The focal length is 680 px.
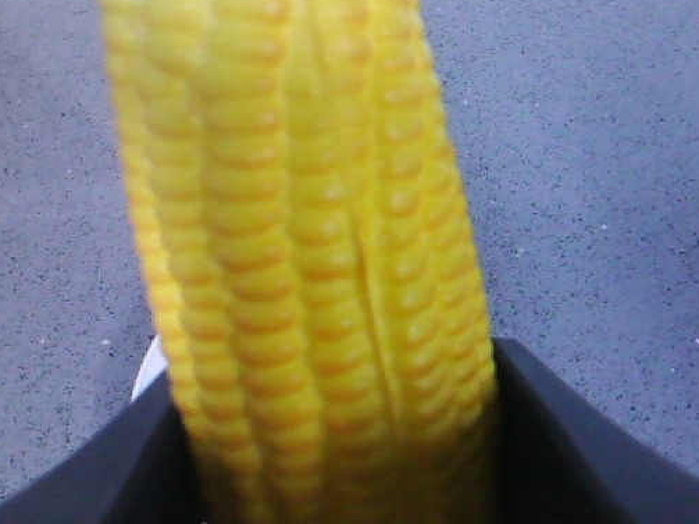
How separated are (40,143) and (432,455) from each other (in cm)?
46.4

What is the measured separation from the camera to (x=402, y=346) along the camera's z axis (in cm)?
9.0

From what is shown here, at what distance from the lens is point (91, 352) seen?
1.373 ft

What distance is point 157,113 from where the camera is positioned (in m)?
0.081

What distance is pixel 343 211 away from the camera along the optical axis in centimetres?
8.4

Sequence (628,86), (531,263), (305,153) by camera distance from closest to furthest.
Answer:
(305,153)
(531,263)
(628,86)

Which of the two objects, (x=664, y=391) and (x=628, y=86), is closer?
(x=664, y=391)

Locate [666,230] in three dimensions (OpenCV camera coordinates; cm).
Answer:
(19.0, -1.9, 41.7)

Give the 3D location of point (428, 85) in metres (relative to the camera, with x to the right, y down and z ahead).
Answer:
(0.010, -0.023, 0.089)

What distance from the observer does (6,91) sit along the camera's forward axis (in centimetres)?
50.6

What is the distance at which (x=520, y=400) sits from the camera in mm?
98

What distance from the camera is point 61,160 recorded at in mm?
477

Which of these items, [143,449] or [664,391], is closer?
[143,449]

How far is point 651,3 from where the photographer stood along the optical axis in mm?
486

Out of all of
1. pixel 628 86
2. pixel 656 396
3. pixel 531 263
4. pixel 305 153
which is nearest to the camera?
pixel 305 153

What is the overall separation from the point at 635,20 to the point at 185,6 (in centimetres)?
48.3

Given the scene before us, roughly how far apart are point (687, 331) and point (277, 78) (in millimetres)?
375

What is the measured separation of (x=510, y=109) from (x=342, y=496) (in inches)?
15.92

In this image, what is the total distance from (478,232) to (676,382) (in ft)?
0.443

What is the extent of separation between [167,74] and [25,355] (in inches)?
15.47

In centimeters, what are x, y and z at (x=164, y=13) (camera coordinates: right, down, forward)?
(-2.1, -2.8, 7.7)

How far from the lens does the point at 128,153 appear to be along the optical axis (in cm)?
8.5

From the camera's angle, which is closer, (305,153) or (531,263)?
(305,153)
